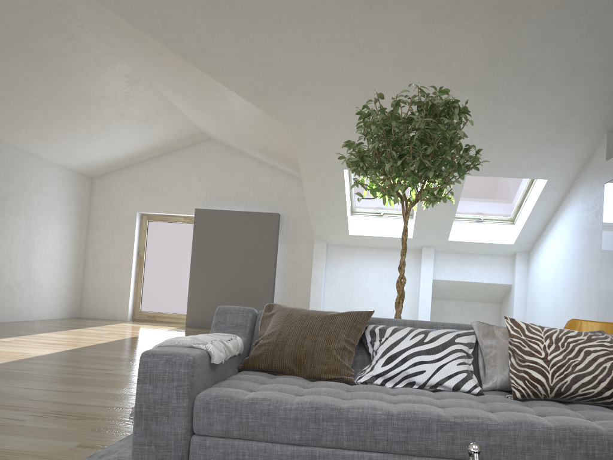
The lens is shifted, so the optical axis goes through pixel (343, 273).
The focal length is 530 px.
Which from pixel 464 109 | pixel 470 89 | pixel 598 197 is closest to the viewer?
pixel 464 109

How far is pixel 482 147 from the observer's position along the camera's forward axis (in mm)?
6497

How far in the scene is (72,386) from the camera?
381 centimetres

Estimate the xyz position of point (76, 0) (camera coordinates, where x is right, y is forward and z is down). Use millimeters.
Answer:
(-2676, 5326, -2743)

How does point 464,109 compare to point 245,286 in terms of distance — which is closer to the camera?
point 464,109

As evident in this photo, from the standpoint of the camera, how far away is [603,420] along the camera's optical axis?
187 centimetres

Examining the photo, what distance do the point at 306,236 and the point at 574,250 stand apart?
5.01 meters

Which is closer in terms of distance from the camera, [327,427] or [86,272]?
[327,427]

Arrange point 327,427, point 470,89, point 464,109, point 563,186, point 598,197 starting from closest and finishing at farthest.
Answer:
1. point 327,427
2. point 464,109
3. point 470,89
4. point 598,197
5. point 563,186

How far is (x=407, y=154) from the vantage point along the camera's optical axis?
2936mm

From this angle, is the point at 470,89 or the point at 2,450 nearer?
the point at 2,450

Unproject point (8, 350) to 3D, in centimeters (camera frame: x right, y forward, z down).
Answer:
(-340, 539, 77)

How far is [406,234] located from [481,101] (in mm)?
3364

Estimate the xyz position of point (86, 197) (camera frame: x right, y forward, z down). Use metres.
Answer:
(-5.04, 10.43, -1.51)

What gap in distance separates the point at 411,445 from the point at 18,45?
263 inches

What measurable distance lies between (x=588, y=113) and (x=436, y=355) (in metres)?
4.68

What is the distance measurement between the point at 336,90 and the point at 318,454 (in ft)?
15.8

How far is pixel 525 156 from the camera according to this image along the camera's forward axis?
21.5 ft

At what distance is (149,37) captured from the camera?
542 cm

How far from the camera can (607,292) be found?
5721 mm

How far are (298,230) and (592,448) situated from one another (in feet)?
28.7

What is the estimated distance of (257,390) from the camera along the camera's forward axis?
2.02 m

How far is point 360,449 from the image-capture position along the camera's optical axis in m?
1.81
